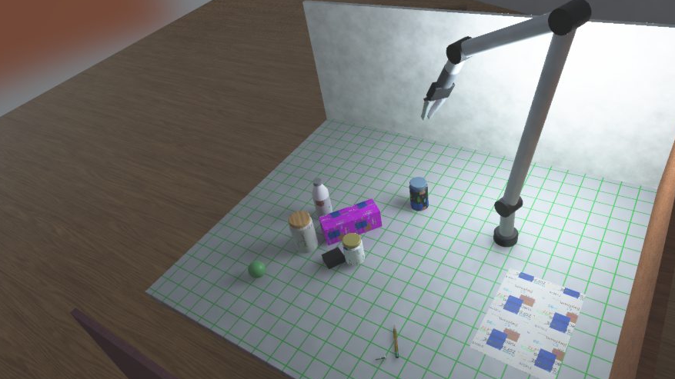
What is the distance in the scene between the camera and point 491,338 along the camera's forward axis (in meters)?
1.27

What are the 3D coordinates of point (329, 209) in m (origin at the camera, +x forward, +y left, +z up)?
(1.685, 0.030, -0.070)

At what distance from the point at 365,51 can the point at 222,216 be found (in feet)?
4.71

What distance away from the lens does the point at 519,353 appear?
1226 millimetres

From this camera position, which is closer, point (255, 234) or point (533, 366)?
point (533, 366)

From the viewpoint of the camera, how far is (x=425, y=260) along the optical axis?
1501 mm

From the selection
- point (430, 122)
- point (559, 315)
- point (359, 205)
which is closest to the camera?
point (559, 315)

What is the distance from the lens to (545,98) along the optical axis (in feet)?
3.61

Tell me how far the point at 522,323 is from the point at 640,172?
70.2 cm

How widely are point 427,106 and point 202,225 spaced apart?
1787mm

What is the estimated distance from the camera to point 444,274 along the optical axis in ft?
4.75

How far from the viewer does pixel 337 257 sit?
5.025 ft

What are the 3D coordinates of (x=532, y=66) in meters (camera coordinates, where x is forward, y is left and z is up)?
(1.544, -0.628, 0.396)

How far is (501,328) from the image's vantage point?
4.216 feet

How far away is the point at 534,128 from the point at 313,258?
0.79 meters

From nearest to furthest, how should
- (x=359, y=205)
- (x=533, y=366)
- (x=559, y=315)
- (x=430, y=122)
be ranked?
(x=533, y=366)
(x=559, y=315)
(x=359, y=205)
(x=430, y=122)

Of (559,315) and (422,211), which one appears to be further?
(422,211)

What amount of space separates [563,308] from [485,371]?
0.29 metres

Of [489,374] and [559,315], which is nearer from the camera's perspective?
[489,374]

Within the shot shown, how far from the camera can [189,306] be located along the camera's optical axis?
1518 millimetres

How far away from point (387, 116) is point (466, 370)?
44.19 inches

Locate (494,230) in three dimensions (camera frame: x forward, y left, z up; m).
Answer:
(1.508, -0.493, -0.128)

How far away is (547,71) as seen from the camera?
1.05 m
